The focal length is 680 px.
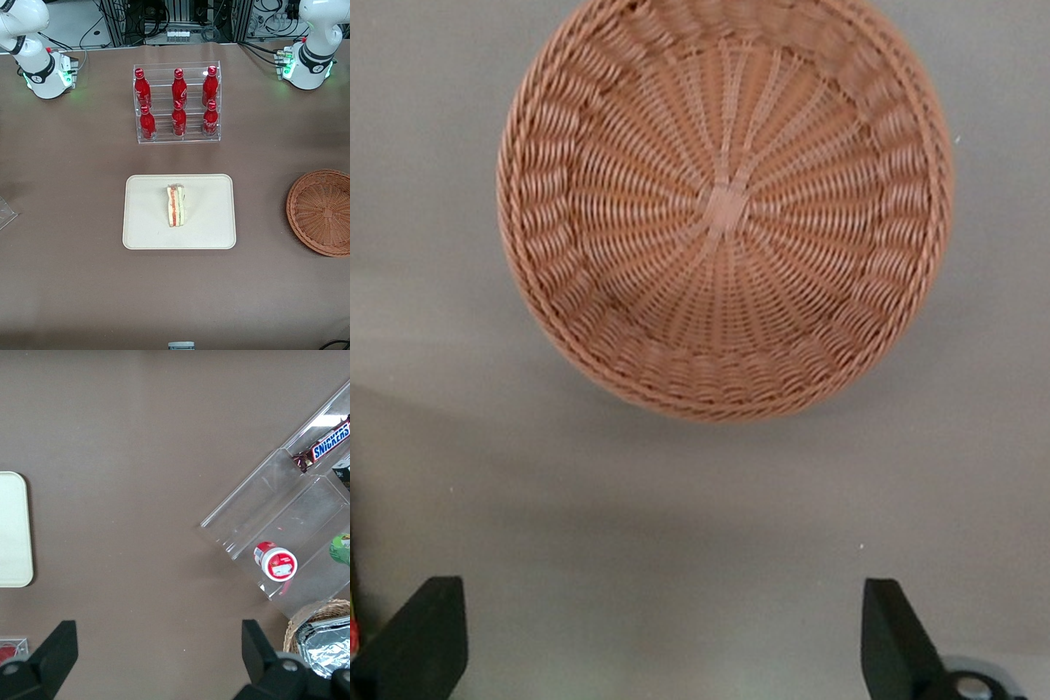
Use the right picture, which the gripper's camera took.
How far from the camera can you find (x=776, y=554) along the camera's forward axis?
1.853 ft

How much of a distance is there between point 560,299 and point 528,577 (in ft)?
0.879

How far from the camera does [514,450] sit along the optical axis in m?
0.554

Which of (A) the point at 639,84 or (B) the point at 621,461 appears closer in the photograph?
(A) the point at 639,84

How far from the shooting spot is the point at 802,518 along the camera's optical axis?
0.554 metres

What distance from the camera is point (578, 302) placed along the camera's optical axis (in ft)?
1.575

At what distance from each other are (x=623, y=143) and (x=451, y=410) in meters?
0.254

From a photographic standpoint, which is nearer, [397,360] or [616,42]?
[616,42]

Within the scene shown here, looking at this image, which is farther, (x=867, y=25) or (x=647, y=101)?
(x=647, y=101)

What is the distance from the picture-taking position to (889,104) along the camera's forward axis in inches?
16.93

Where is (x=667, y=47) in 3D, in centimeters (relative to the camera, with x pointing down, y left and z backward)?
(-19.8, 2.1, -44.8)

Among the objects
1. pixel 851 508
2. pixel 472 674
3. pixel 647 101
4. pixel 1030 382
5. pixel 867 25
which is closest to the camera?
pixel 867 25

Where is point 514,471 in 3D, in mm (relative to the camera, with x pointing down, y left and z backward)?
(101, 154, -559)

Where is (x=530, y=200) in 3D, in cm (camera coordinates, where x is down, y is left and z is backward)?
(-9.9, 11.3, -45.4)

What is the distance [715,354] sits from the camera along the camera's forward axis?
0.502m

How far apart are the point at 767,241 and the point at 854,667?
390 millimetres

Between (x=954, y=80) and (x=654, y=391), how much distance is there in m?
0.294

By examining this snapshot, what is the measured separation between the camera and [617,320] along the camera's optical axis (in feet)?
1.627

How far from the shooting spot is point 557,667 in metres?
0.614

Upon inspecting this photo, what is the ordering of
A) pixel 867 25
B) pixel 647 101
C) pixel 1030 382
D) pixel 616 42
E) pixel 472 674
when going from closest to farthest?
pixel 867 25 → pixel 616 42 → pixel 647 101 → pixel 1030 382 → pixel 472 674

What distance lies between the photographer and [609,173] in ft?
1.565

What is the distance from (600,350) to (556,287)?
2.08 inches

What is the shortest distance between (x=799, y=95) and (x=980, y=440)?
0.972 ft
